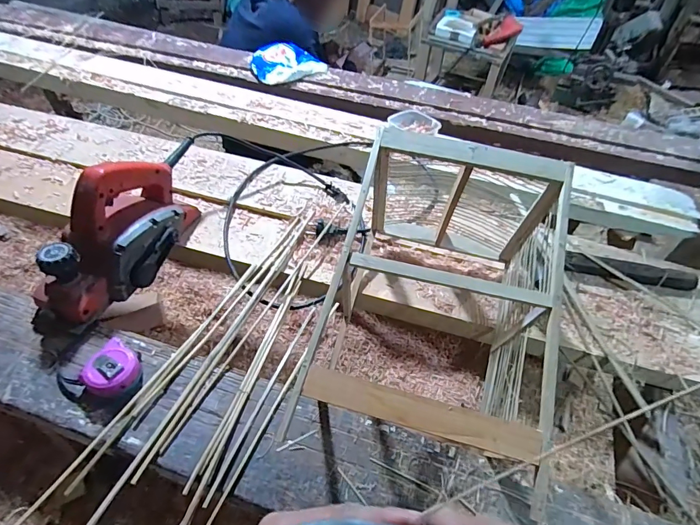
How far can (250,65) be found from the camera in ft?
3.524

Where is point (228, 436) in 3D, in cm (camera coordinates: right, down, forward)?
(-13.5, 19.3, 45.4)

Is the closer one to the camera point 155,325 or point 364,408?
point 364,408

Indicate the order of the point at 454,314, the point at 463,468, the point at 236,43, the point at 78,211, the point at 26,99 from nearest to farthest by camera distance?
the point at 463,468, the point at 78,211, the point at 454,314, the point at 236,43, the point at 26,99

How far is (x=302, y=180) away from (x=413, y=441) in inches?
19.95

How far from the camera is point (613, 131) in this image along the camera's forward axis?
949mm

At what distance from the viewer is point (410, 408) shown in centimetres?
34.8

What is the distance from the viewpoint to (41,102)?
2.285 m

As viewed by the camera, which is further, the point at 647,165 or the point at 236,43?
the point at 236,43

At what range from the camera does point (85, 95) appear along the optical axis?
39.38 inches

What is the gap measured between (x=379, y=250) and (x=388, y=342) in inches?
17.35

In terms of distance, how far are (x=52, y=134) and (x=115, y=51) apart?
43.3 cm

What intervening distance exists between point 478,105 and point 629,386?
2.326 feet

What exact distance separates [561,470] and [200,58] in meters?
1.384

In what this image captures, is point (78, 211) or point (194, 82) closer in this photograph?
point (78, 211)

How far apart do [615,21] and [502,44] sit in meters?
0.534

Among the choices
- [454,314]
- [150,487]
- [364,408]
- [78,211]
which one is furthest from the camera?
[150,487]

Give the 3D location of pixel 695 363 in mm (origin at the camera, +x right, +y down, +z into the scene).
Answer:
(489, 144, 581)

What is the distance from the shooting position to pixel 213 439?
0.451m

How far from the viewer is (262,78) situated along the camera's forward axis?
1.023m

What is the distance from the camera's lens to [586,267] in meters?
0.669

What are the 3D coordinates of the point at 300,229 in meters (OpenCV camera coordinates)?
(-0.084, -0.055, 0.701)

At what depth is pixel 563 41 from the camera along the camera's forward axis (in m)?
2.303
